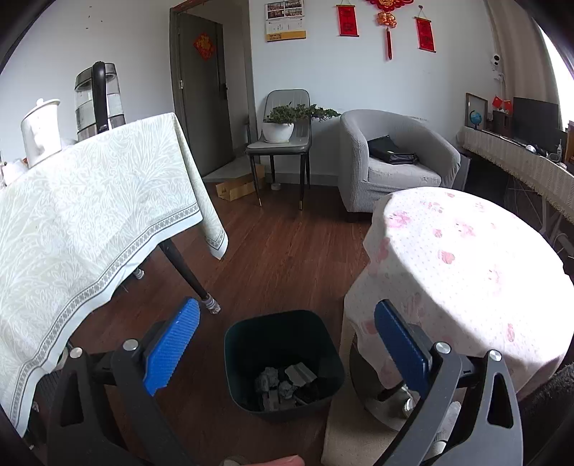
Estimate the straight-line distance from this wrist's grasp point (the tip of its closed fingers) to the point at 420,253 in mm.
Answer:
225

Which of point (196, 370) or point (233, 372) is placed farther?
point (196, 370)

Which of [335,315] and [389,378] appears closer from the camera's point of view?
[389,378]

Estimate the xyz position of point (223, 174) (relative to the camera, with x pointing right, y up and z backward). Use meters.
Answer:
(-0.679, 0.698, -2.290)

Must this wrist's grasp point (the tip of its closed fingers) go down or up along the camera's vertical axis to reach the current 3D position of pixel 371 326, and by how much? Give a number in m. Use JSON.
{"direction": "down", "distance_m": 0.103}

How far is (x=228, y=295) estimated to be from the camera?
89.5 centimetres

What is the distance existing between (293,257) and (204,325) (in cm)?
53.2

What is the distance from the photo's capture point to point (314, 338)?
510 millimetres

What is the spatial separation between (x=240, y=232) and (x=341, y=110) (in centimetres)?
117.6

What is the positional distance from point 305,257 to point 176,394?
82.8 cm

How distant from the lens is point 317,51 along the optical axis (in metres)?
1.216

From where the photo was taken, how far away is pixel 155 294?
2.932ft

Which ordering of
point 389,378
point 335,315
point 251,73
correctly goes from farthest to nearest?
point 251,73, point 335,315, point 389,378

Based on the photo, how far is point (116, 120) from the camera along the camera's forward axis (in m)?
0.378

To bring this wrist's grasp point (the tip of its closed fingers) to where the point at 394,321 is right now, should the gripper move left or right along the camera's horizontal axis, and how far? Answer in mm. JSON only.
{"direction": "right", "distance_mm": 49}

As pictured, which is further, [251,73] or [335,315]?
[251,73]

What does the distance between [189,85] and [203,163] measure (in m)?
0.936

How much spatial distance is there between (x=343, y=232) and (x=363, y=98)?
106.3 centimetres

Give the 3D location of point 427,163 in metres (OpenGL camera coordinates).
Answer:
(0.899, 0.468, -1.122)

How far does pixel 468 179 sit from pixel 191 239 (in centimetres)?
200.0

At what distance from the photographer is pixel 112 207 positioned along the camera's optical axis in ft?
1.033

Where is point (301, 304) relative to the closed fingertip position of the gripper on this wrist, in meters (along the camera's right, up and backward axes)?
(0.066, -0.228, -0.707)

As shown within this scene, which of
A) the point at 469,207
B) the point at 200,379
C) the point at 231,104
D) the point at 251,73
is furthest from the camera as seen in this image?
the point at 231,104

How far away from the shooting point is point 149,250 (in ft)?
1.386

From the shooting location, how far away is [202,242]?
1238mm

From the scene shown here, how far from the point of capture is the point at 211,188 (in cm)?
198.8

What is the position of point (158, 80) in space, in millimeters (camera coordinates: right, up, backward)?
(-1182, 1466, -1405)
